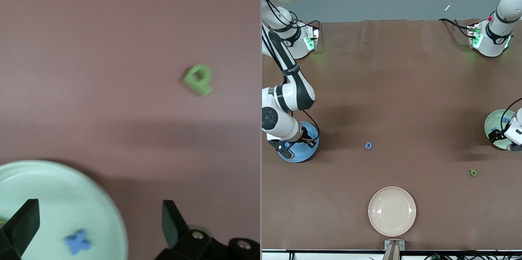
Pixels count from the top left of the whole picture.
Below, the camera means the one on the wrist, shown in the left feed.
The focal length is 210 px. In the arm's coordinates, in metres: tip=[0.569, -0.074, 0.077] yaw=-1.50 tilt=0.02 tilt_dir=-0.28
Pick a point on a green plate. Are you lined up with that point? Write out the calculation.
Green plate: pixel (46, 187)
Spot straight below the gripper: (104, 180)
Gap right in the picture: about -0.068 m
Gap up in the picture: about -0.006 m
Picture right, in the arm's axes = (cos(yaw), sin(yaw)) = (cos(-1.50), sin(-1.50)) = (0.071, -0.997)
Picture up, in the arm's axes = (-sin(yaw), cos(yaw)) = (0.997, 0.071)
Move = gap right * picture right + gap up * picture up = -0.068 * (0.071, -0.997) + (-0.006) * (0.997, 0.071) = (-0.011, 0.067) m
Target = tip + move = (0.569, -0.074) + (-0.011, 0.067) = (0.558, -0.007) m
Length of the move = sqrt((-0.011)^2 + 0.067^2) = 0.068 m
Lined up (within 0.02 m)? 0.068 >= 0.02, so no
